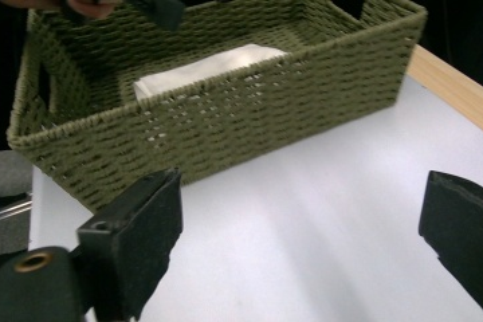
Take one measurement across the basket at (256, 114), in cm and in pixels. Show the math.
True span: about 38.6 cm
Edge pixels: (14, 111), (396, 96)
Span in the image = sqrt((396 - 14)^2 + (111 - 96)^2) = 382 px
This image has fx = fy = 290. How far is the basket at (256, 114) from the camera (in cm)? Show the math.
Depth = focal length * true span / span in the image = 290 * 38.6 / 382 = 29.3 cm
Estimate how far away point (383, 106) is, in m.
0.369
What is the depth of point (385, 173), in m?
0.315
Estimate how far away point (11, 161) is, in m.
1.205
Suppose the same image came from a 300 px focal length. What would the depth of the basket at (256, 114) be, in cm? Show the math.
Depth = focal length * true span / span in the image = 300 * 38.6 / 382 = 30.3 cm
